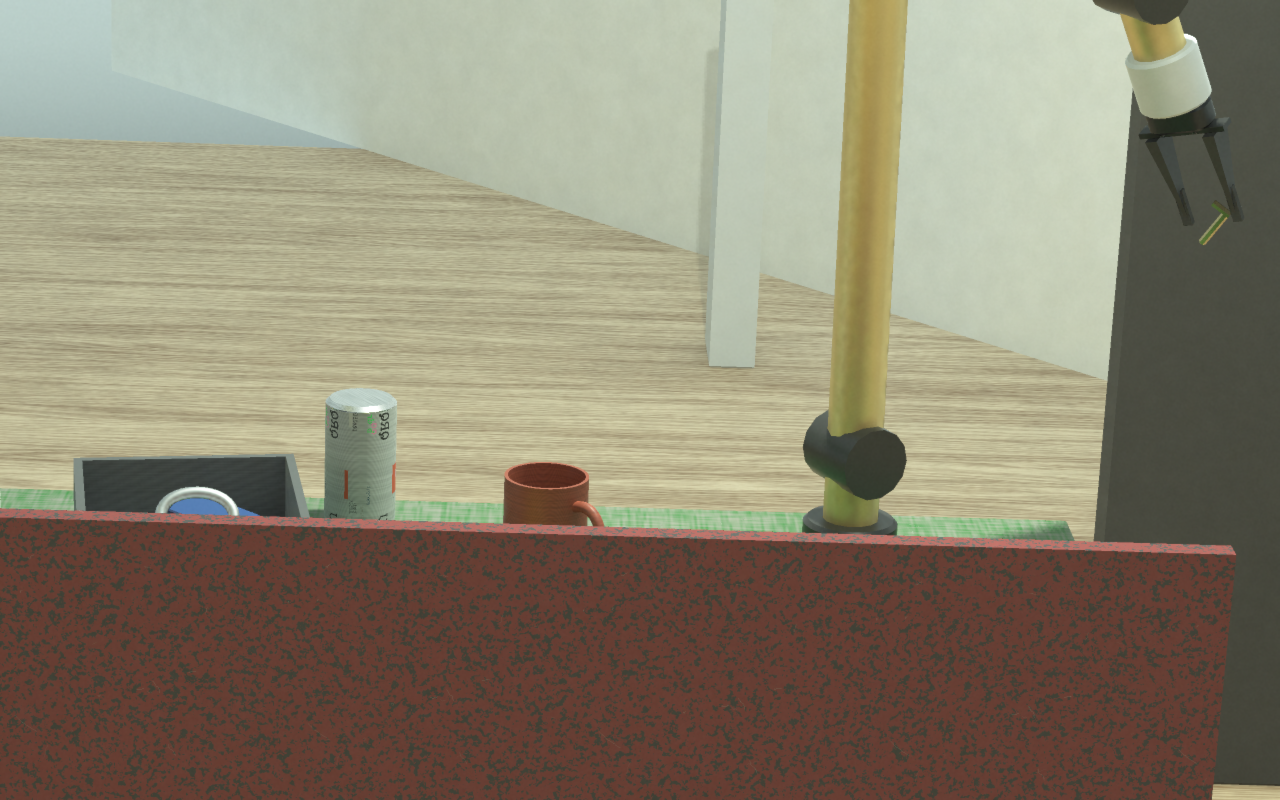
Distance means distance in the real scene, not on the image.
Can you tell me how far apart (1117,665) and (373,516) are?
83.9 centimetres

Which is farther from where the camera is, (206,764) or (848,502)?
(848,502)

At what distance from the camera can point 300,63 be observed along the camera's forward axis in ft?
24.97

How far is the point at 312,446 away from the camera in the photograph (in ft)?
17.82

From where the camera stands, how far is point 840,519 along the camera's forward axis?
3.02 meters

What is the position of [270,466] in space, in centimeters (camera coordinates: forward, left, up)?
(302.7, 33.9, -6.1)

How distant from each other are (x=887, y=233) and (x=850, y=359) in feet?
0.40

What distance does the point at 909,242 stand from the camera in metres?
6.28

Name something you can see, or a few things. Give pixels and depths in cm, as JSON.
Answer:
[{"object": "can", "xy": [360, 454], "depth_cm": 303.3}]

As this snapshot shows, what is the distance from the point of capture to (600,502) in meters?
5.22

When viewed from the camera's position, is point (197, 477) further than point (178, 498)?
Yes

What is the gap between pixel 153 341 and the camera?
19.583 ft

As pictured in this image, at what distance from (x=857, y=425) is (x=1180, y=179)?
0.43 meters

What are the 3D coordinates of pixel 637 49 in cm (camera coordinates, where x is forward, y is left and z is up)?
(675.0, 0.5, 71.8)

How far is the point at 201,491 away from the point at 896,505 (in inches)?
100.74

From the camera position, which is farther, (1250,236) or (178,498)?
(1250,236)

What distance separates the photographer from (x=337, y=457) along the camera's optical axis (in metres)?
3.04

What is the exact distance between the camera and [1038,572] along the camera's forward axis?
246.0cm
